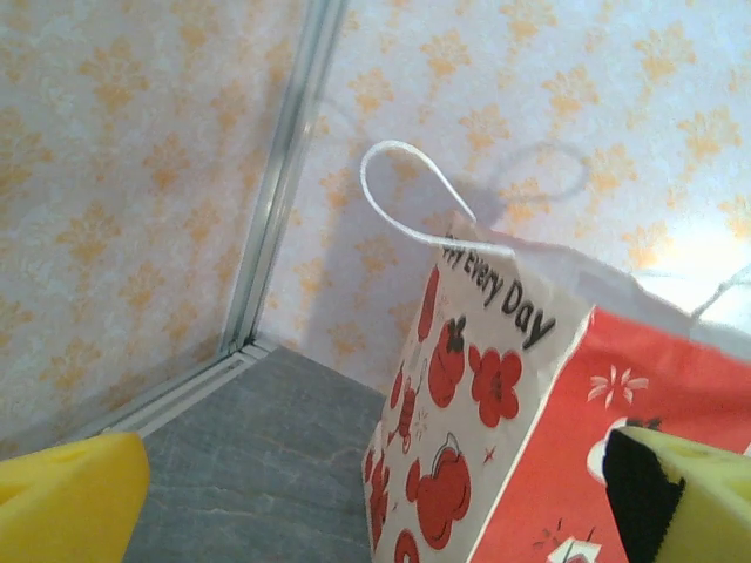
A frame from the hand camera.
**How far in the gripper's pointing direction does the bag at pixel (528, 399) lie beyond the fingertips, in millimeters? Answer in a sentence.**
Measured along the approach axis, the fingertips are short of the bag at pixel (528, 399) by 93 mm.

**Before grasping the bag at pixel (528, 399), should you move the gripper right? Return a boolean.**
true

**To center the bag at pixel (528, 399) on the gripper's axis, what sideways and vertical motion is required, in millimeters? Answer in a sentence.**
To center the bag at pixel (528, 399) on the tool axis, the gripper moves 68 mm right and 63 mm down.

